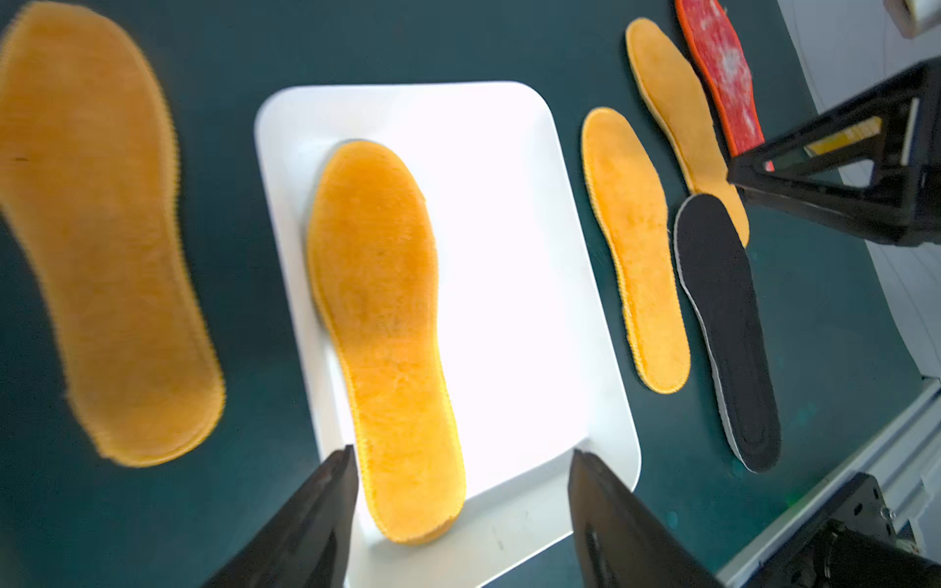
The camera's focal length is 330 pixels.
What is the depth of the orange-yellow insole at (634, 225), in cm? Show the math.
True size ≈ 23.9 cm
Endpoints: (603, 108), (679, 388)
Size in pixels = √((679 − 603)² + (388 − 108)²) = 290 px
Depth = focal length × true size / size in pixels = 330 × 23.9 / 290 = 27.2 cm
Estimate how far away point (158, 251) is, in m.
0.18
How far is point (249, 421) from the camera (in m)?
0.19
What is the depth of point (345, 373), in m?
0.20
